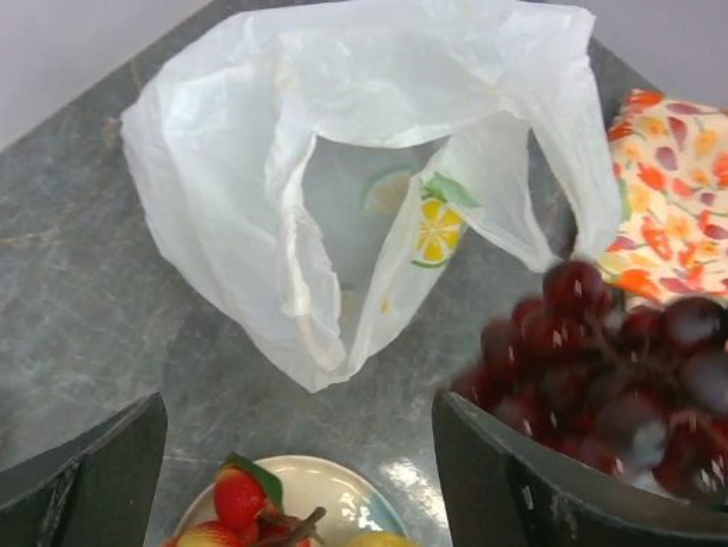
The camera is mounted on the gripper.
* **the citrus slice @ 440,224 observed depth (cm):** 45.8
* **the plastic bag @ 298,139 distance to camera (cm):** 35.0
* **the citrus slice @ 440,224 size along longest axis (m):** 0.054
